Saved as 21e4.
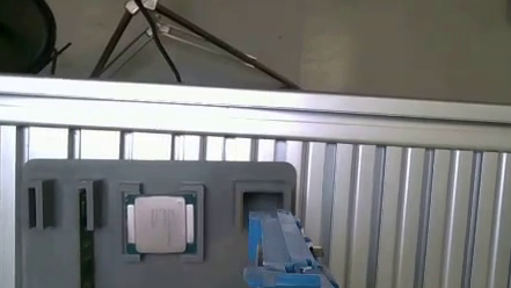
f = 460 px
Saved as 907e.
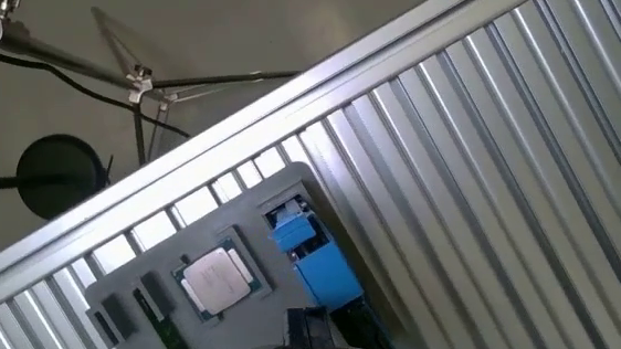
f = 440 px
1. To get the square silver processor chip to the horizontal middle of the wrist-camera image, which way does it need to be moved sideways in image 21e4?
Right
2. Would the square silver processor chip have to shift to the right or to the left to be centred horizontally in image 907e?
Right
